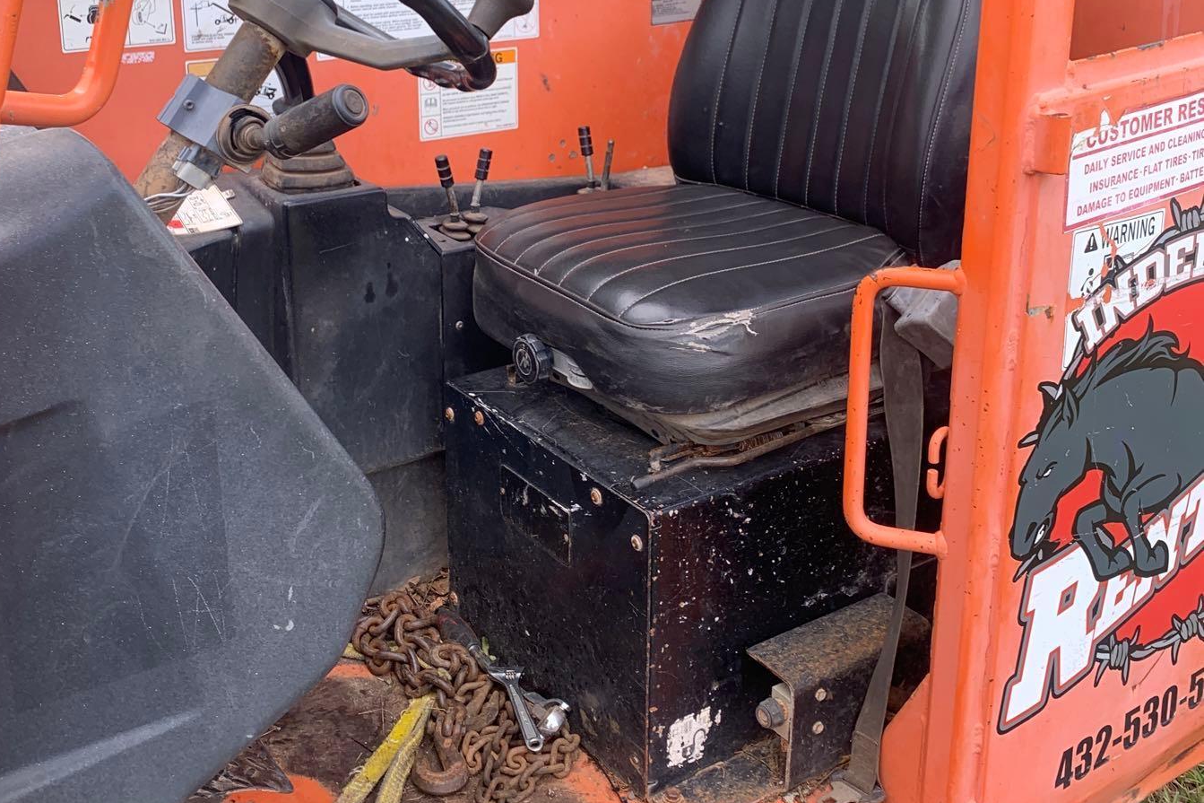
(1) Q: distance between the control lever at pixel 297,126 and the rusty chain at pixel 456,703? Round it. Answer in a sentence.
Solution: The 3D distance between the control lever at pixel 297,126 and the rusty chain at pixel 456,703 comes to 2 feet.
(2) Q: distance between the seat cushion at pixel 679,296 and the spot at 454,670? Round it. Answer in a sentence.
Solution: The 3D distance between the seat cushion at pixel 679,296 and the spot at 454,670 comes to 2 feet.
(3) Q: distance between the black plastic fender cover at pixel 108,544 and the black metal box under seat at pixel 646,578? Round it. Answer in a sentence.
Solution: The 3D distance between the black plastic fender cover at pixel 108,544 and the black metal box under seat at pixel 646,578 comes to 2 feet.
